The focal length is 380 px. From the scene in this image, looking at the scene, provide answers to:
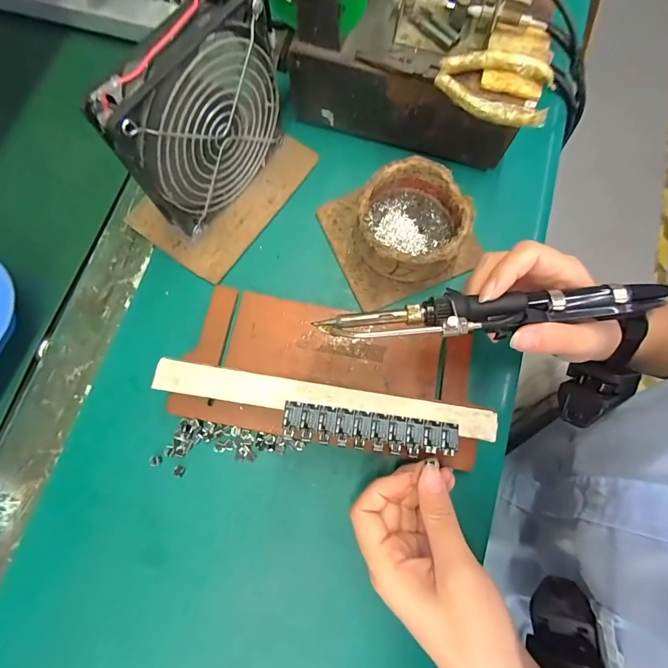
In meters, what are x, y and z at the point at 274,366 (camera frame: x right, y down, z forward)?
(-0.044, 0.024, 0.280)

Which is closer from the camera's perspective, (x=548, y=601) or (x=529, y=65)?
(x=548, y=601)

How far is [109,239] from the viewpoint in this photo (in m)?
0.311

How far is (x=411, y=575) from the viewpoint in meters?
0.204

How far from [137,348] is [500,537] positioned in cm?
37.0

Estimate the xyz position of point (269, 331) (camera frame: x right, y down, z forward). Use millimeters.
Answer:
(-49, -2, 286)

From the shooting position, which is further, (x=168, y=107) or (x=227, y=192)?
(x=227, y=192)

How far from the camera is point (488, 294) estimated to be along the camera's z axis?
21.9 cm

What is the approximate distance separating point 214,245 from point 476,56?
0.229 meters

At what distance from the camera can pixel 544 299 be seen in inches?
8.96

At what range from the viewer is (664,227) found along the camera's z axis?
117.3 centimetres

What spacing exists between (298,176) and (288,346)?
0.484ft

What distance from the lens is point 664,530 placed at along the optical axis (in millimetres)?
200

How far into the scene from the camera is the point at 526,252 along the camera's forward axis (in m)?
0.219

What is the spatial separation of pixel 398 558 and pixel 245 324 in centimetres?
18.3

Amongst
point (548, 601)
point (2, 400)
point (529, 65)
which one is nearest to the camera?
point (548, 601)

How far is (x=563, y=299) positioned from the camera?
22.5cm

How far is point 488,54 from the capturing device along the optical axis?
0.844 feet

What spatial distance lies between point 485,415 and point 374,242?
137mm

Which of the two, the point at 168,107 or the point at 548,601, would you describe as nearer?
the point at 168,107

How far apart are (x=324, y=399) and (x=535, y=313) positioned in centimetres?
13.8

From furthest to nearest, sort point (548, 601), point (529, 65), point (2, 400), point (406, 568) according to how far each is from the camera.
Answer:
1. point (2, 400)
2. point (529, 65)
3. point (548, 601)
4. point (406, 568)

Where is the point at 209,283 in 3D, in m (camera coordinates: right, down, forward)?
(-0.098, -0.040, 0.299)
